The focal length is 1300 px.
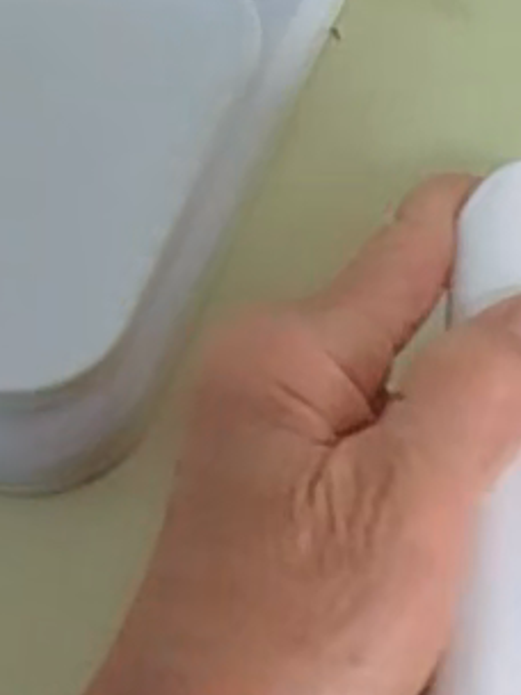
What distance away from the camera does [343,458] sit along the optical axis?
216mm

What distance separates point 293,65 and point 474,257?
0.108 meters

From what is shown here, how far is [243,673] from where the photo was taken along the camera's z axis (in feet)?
0.652

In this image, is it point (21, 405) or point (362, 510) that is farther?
point (21, 405)

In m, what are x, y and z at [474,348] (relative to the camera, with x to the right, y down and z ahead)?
(0.036, 0.000, 0.226)

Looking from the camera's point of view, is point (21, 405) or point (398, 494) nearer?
point (398, 494)

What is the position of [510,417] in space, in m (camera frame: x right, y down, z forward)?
(0.043, 0.012, 0.226)

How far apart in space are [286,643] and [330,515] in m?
0.022

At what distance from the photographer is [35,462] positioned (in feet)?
0.932

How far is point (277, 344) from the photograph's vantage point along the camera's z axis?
0.752ft

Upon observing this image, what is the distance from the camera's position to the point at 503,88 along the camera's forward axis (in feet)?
1.189

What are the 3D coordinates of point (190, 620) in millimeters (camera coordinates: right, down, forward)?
(-11, 43, 205)

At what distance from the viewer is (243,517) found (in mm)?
212

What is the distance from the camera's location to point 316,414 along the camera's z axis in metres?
0.224

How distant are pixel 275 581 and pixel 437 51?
207mm

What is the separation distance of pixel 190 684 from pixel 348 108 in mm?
194

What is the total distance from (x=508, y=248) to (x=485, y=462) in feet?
0.191

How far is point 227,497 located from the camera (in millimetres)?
216

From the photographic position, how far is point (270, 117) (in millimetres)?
334

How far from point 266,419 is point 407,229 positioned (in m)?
0.063
